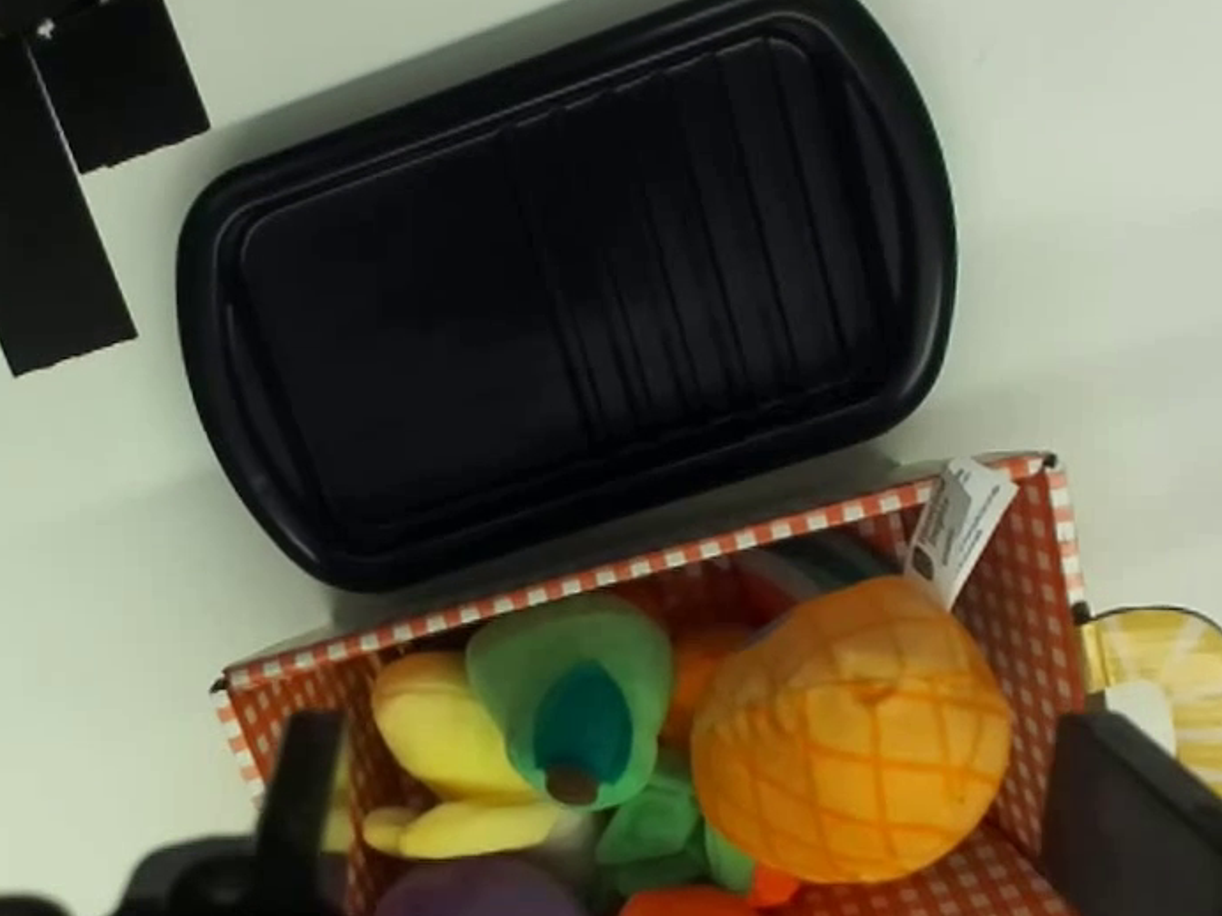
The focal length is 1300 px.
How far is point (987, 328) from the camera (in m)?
0.460
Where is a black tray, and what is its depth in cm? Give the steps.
Position in the image: (570, 297)
Edge pixels: (208, 430), (939, 160)
Size in the image = sqrt((939 - 208)^2 + (430 - 160)^2) = 779 px
Actual size ≈ 25.9 cm
Distance = focal length * actual size / size in the image = 1300 * 25.9 / 779 = 43.2 cm
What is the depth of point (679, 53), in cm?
42.3
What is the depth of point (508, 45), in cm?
44.1
